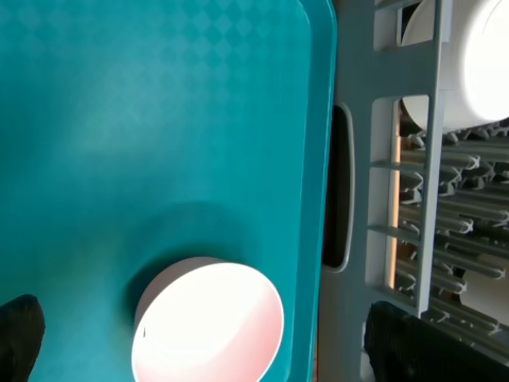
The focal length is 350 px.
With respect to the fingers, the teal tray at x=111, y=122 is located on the left.
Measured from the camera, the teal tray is 242 millimeters away.
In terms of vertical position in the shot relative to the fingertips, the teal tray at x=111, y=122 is further up.
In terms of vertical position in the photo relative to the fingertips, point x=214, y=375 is further down.
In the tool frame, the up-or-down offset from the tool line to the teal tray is 10 millimeters up.
